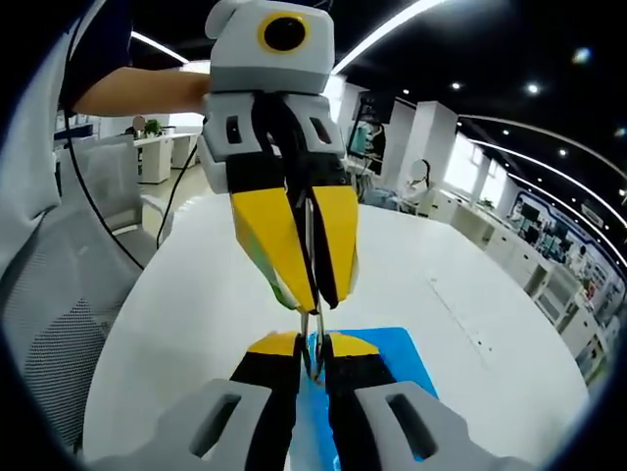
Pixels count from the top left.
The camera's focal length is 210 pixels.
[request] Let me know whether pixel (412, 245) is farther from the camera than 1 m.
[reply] No.
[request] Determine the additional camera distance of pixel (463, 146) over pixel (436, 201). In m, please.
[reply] 0.609 m.
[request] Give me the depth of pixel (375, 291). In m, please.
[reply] 0.366 m.
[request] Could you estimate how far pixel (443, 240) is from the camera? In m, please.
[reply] 0.725 m.
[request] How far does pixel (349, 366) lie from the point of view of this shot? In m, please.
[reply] 0.073 m.
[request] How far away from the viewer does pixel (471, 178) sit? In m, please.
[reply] 4.273 m.
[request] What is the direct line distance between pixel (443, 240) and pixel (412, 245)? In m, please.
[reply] 0.248 m.
